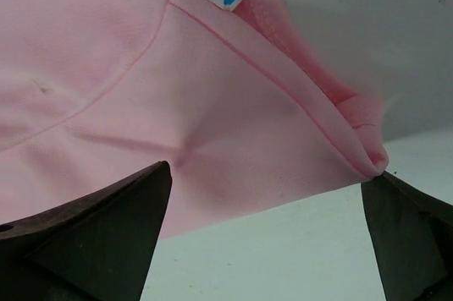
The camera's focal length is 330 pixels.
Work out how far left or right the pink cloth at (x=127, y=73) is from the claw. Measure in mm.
left: 62 millimetres
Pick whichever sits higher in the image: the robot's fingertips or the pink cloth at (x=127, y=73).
the pink cloth at (x=127, y=73)
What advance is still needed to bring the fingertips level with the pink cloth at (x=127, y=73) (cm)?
~3.3 centimetres
